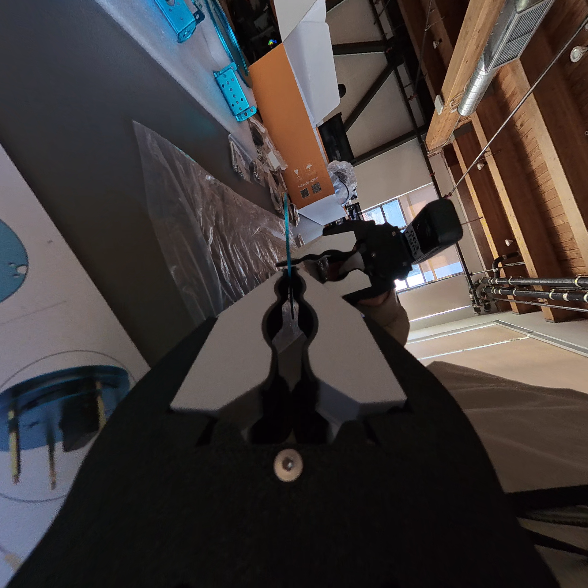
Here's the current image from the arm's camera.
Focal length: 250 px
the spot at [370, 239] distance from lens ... 11.7 inches
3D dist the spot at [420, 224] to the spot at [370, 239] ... 2.3 inches
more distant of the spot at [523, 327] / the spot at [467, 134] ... the spot at [467, 134]
